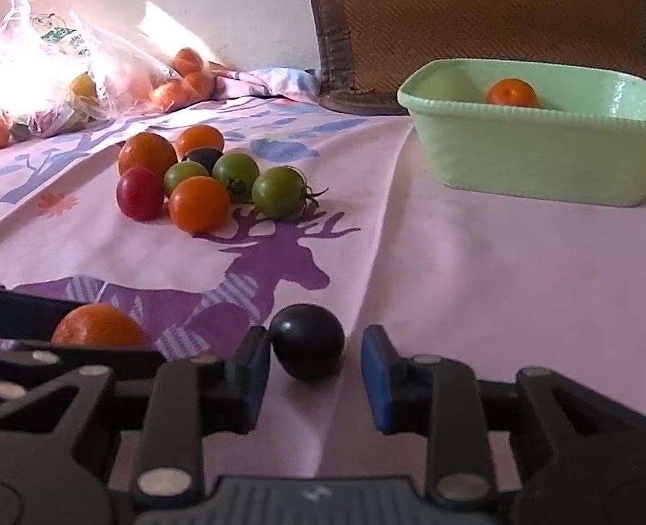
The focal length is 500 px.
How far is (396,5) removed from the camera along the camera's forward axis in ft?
1.535

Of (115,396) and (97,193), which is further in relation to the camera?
(97,193)

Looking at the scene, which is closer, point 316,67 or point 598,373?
point 598,373

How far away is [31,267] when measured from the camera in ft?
0.802

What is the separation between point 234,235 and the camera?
10.13 inches

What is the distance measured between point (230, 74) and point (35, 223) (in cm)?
34.2

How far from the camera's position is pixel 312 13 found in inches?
19.87

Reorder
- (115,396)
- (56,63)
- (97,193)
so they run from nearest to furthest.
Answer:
(115,396), (97,193), (56,63)

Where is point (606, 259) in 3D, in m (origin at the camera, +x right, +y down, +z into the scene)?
(0.132, 0.001, 0.209)

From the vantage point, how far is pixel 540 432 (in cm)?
7.0

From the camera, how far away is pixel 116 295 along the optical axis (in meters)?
0.219

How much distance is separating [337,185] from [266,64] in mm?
330

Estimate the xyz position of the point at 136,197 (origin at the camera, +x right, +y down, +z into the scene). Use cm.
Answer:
(-10.7, -3.6, 27.4)

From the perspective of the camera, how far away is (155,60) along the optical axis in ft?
1.661

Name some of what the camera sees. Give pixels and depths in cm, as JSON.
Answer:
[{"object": "small dark fruit", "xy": [308, 341], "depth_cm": 15.2}]

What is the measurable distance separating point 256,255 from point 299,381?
92 mm

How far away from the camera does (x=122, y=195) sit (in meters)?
0.276

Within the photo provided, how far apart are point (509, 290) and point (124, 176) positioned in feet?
0.713
